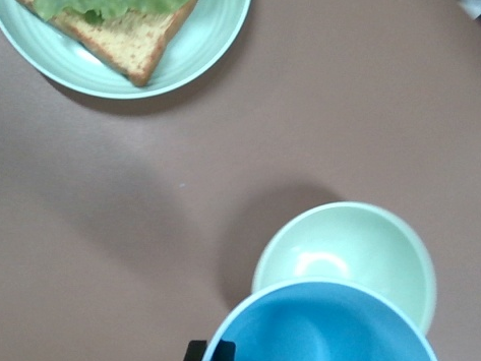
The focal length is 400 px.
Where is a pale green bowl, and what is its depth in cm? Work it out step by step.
Location: (355, 243)
Endpoints: (272, 238), (434, 277)
Apparent size = sqrt((434 - 272)**2 + (277 - 238)**2) = 167 px
Real size ~ 12.4 cm
Distance = focal length * real size / apparent size = 400 * 12.4 / 167 = 29.7 cm
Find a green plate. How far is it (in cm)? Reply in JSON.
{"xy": [213, 26], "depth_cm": 31.0}
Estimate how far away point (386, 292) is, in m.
0.32
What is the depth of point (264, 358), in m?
0.20
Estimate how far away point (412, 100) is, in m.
0.34
